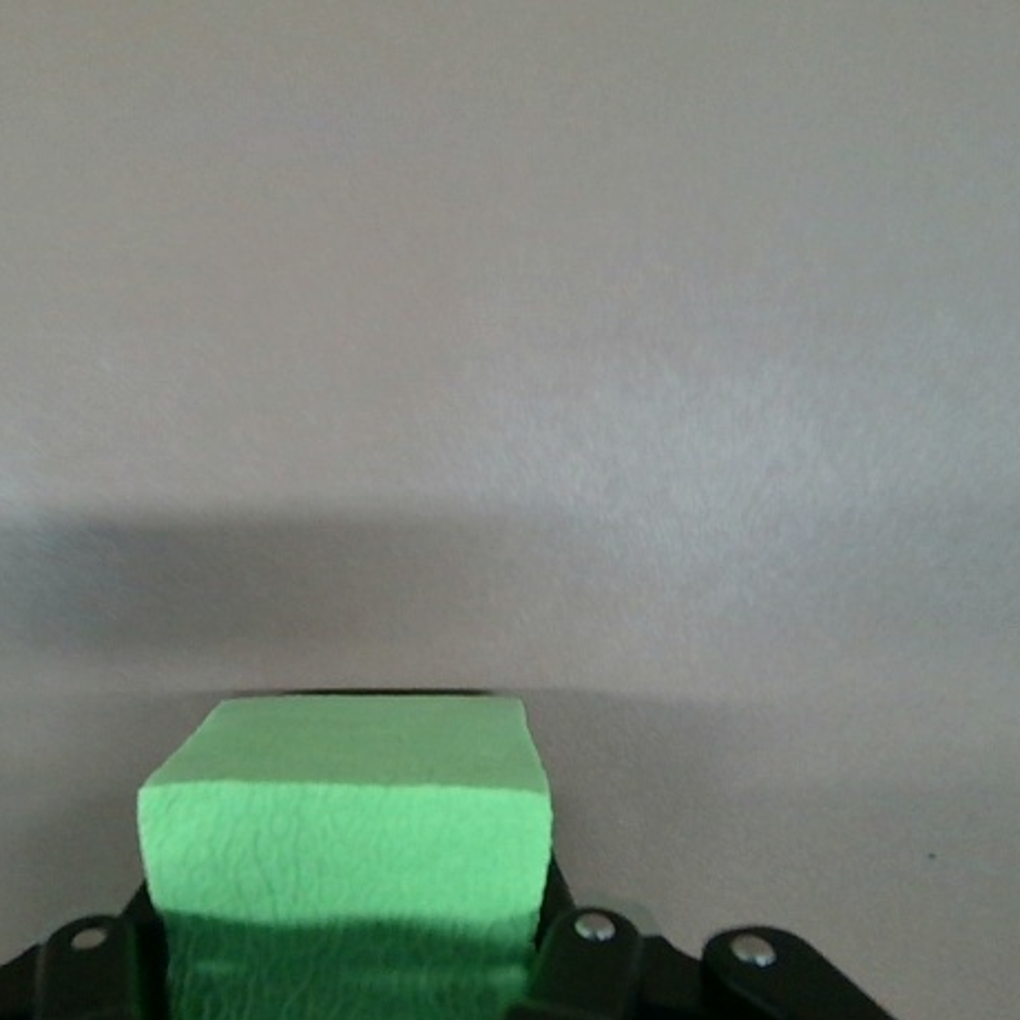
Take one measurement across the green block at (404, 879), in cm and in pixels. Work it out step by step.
Real size ≈ 5.8 cm
Endpoints: (149, 879), (543, 879)
Size in the image = 543 − 149 = 394 px
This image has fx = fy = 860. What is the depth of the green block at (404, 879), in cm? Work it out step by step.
Distance = focal length × real size ÷ size in the image = 860 × 5.8 ÷ 394 = 12.7 cm
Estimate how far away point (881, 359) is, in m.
0.183
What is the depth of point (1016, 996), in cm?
18.5
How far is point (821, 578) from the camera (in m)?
0.185
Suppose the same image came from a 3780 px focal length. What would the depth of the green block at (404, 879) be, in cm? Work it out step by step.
Distance = focal length × real size ÷ size in the image = 3780 × 5.8 ÷ 394 = 55.6 cm
